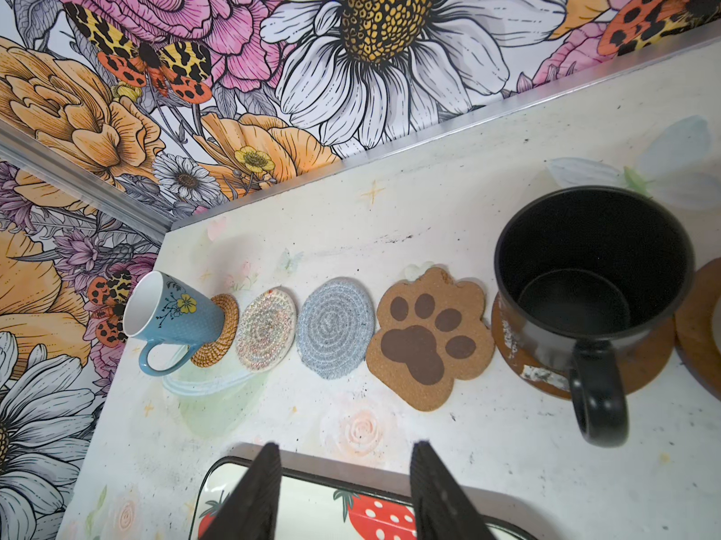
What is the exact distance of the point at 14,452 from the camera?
0.455 m

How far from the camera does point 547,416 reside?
228mm

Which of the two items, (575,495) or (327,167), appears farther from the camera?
(327,167)

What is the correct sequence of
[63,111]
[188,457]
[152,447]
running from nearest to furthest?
[188,457] < [152,447] < [63,111]

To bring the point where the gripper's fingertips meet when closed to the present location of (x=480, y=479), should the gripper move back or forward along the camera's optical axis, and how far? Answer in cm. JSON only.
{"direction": "forward", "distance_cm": 13.8}

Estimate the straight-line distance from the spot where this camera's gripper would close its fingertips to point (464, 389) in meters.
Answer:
0.198

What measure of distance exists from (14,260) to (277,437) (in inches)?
22.20

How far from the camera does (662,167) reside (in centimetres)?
26.2

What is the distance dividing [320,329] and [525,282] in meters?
0.212

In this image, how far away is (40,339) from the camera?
50.4cm

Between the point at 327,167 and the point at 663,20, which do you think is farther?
the point at 327,167

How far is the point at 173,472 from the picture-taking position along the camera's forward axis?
378 millimetres

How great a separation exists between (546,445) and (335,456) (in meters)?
0.180

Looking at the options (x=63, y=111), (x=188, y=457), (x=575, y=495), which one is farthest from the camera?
(x=63, y=111)

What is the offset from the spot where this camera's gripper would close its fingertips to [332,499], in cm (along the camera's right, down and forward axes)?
(-2.0, 14.2, 17.5)

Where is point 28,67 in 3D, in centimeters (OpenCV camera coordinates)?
(-44.9, -25.7, 40.0)

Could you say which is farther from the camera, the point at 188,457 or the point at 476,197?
the point at 188,457

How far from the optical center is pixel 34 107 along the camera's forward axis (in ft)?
1.497

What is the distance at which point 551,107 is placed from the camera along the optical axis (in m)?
0.332

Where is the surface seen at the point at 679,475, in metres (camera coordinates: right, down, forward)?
(0.193, 0.116, 0.188)

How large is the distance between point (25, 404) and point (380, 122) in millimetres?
724

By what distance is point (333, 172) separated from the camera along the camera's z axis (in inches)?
18.39

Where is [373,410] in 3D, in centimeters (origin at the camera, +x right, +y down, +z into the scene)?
(1.2, 12.8, 28.9)

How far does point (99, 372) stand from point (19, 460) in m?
0.160

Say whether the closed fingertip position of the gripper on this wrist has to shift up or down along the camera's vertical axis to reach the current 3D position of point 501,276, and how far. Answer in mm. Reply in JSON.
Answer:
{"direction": "up", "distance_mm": 51}

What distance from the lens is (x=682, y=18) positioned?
311 millimetres

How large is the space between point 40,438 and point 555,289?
794 mm
